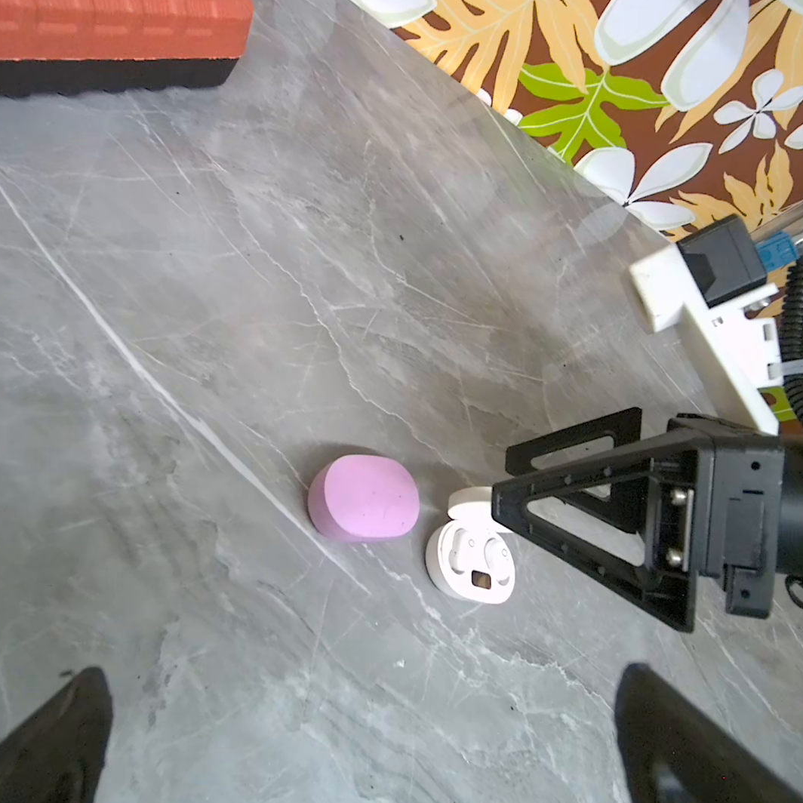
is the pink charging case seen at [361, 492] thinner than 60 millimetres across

Yes

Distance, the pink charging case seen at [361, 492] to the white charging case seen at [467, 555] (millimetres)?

80 millimetres

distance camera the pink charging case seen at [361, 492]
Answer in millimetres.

255 millimetres

